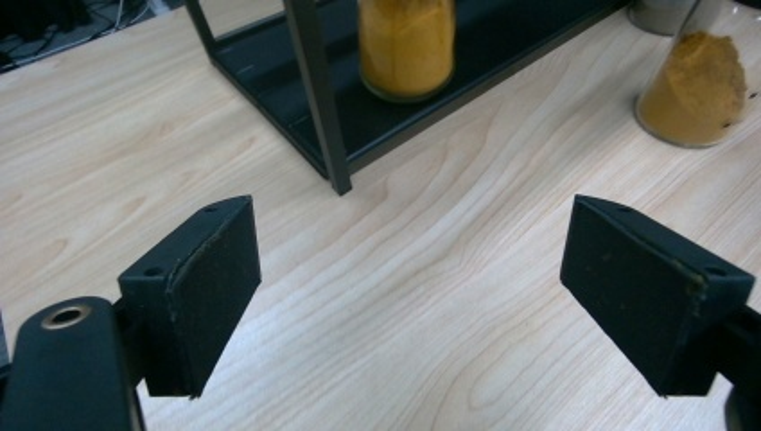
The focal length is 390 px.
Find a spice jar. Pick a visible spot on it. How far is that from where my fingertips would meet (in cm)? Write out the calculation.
Where the fingertips would meet: at (413, 241), depth ≈ 11.4 cm
Spice jar: at (406, 45), depth ≈ 25.2 cm
Ahead = object depth - fingertip depth = 25.2 - 11.4 = 13.8 cm
Right of the fingertips ≈ 0.7 cm
Down from the fingertips ≈ -11.8 cm
Straight-line distance = √(ahead² + right² + down²) = √(13.8² + 0.7² + (-11.8)²) = 18.2 cm
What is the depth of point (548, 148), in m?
0.253
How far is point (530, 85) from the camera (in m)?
0.296
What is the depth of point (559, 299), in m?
0.193
